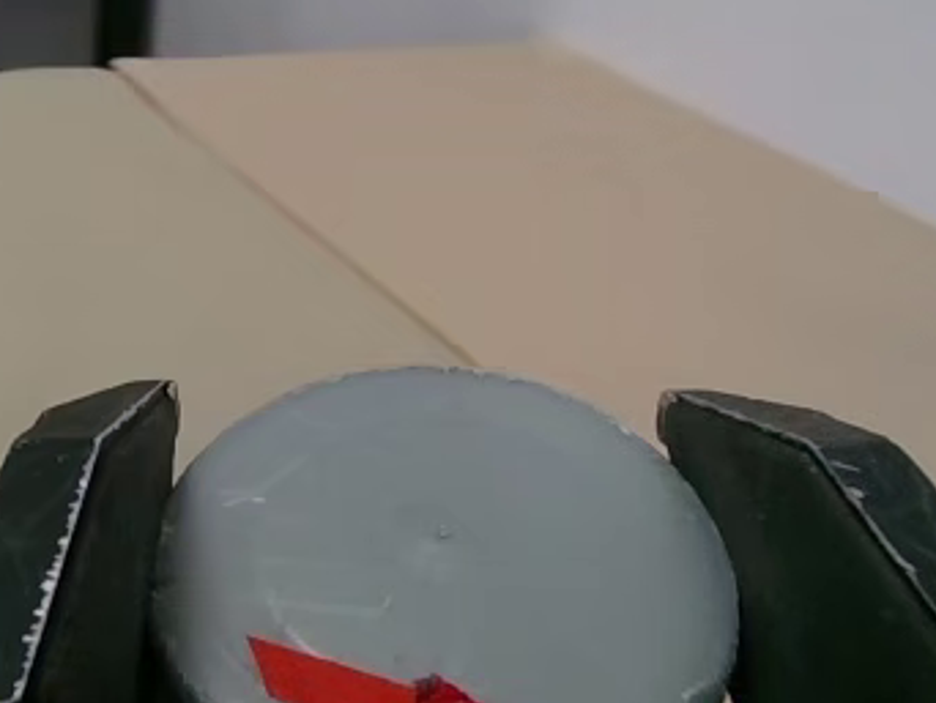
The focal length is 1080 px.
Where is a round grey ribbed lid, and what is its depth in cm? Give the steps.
Pixel: (458, 526)
Opposite edges: (157, 626), (734, 626)
Size in the image = 734 - 157 = 577 px
Actual size ≈ 4.2 cm
Distance = focal length * actual size / size in the image = 1080 * 4.2 / 577 = 7.9 cm
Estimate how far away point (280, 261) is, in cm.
47.0
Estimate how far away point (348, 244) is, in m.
0.490
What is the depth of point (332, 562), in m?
0.081
